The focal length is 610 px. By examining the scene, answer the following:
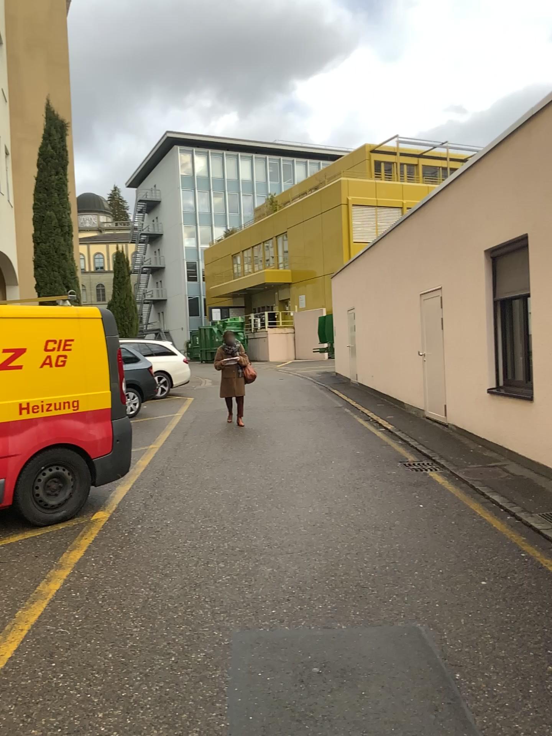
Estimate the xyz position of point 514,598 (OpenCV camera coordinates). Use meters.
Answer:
(1.40, 1.39, 3.55)

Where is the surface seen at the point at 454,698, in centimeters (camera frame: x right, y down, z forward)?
(79, 148, 267)

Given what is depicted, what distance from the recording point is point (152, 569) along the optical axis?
13.4 feet

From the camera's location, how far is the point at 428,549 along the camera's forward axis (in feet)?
14.3

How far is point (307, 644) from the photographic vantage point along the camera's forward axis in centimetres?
305

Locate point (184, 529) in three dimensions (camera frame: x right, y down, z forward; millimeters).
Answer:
(-719, 1339, 4832)

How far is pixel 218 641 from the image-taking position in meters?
3.14

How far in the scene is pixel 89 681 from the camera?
281 centimetres

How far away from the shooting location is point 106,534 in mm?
4809

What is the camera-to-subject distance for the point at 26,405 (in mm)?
4996

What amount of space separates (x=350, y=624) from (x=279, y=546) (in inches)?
46.6

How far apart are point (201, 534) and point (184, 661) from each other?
5.71 feet

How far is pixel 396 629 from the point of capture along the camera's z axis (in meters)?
3.14

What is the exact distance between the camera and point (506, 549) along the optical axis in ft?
14.0

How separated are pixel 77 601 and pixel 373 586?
180cm
